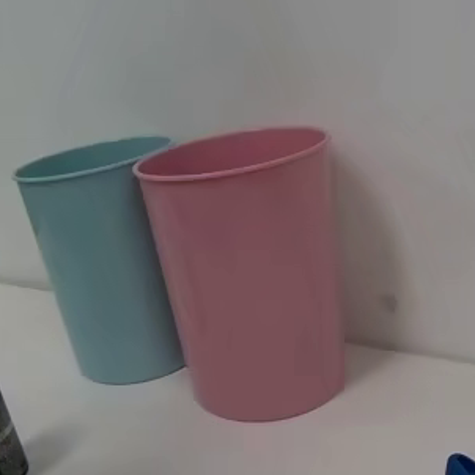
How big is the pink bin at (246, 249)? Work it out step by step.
True size ~ 26.3 cm
Edges: (229, 134), (256, 419)
Apparent size = sqrt((256 - 229)**2 + (419 - 134)**2) = 286 px
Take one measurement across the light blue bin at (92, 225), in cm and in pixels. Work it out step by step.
True size ~ 26.1 cm
Edges: (91, 145), (106, 382)
Apparent size = sqrt((106 - 91)**2 + (382 - 145)**2) = 237 px
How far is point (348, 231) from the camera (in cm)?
58.9
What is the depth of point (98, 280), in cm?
58.7
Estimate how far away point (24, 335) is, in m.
0.799
